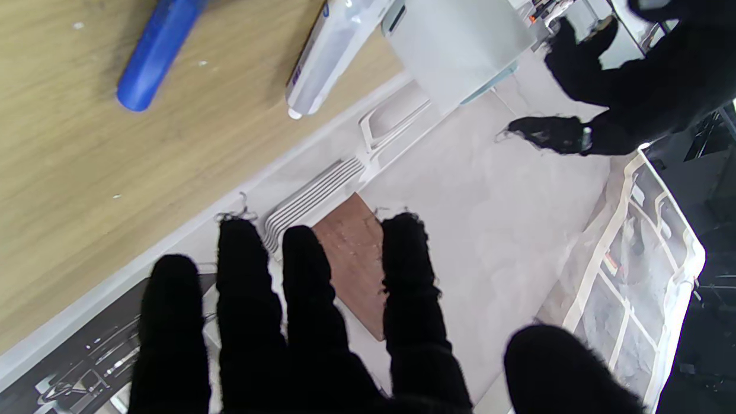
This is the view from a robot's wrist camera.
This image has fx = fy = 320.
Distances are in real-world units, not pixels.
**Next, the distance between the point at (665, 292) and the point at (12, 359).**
150.9 cm

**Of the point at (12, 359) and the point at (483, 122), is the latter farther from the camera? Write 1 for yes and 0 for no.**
1

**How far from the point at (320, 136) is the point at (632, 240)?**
96.1 cm

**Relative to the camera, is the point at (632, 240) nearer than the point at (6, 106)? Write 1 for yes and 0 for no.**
0

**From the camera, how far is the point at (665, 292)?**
97.1 cm

